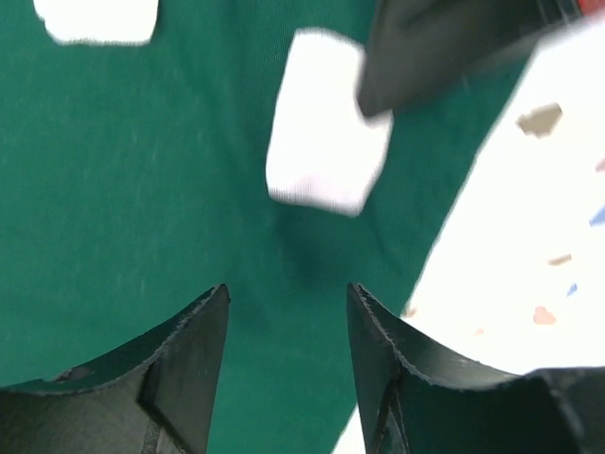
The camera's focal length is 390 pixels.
What distance separates pixel (367, 226) from pixel (466, 45)? Answer in centimetres. Round it.
Answer:
9 cm
What distance separates pixel (216, 223) from pixel (212, 122)? Answer in centimetres. Round it.
Answer:
5 cm
What distance separates pixel (600, 283) from pixel (174, 28)? Answer in centimetres. Round it.
Answer:
23 cm
Figure out whether pixel (174, 28) or pixel (466, 45) is nearer the camera.
Answer:
pixel (466, 45)
